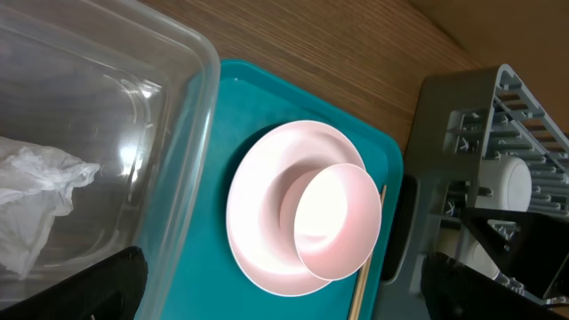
Please report the distance between the lens and the spot at (388, 226).
Answer:
39.3 centimetres
Please report the distance between the lens and the spot at (272, 188).
Answer:
30.5 centimetres
Please report the distance between the lens and the spot at (350, 221).
Answer:
34.3 centimetres
Please report the distance between the lens and the spot at (229, 100).
Answer:
28.2 centimetres
Please report the distance between the lens and the spot at (70, 72).
Answer:
21.4 centimetres
